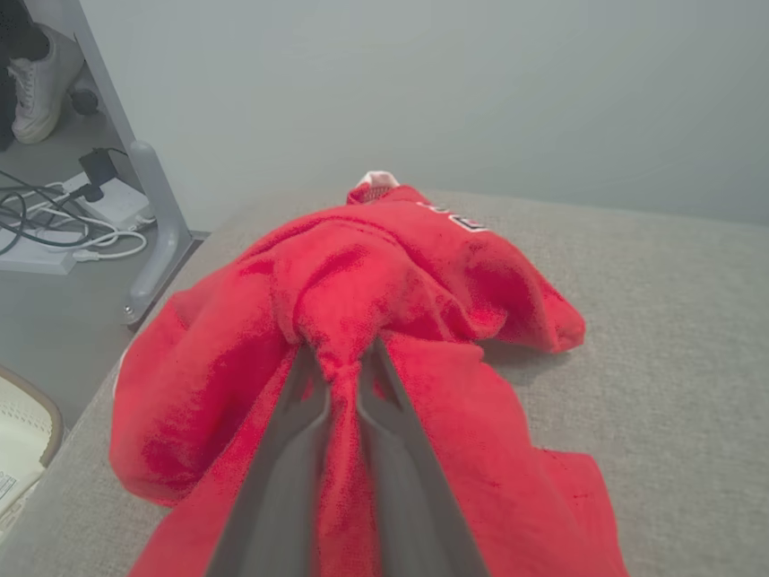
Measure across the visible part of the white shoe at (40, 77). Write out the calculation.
Real size ≈ 29.5 cm
Edges: (14, 135), (60, 33)
Size in pixels = sqrt((60 - 14)^2 + (135 - 33)^2) = 112 px
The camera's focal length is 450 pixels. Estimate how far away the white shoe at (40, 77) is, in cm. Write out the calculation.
Depth = focal length * real size / size in pixels = 450 * 29.5 / 112 = 118.5 cm
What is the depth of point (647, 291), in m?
0.241
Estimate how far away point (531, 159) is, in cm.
55.1
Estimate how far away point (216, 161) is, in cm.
65.5
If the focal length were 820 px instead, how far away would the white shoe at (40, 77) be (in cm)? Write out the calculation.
Depth = focal length * real size / size in pixels = 820 * 29.5 / 112 = 216.0 cm
